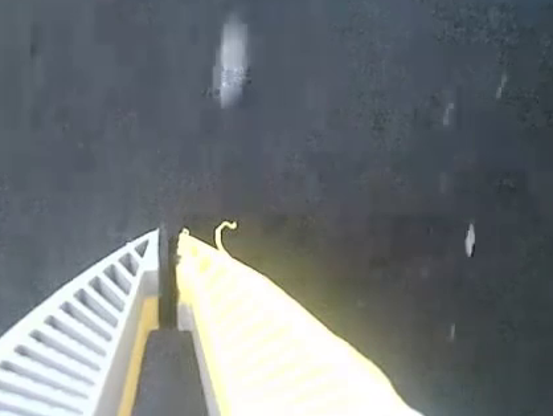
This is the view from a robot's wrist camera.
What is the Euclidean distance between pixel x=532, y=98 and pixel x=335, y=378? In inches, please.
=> roughly 3.9 inches
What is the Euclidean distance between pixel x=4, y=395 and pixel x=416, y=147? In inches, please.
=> roughly 4.1 inches
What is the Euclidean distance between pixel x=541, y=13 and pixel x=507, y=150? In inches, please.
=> roughly 1.4 inches
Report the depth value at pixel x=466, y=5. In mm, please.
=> roughly 155 millimeters
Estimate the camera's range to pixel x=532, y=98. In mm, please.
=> roughly 155 millimeters
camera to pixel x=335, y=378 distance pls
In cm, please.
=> roughly 9.3 centimeters
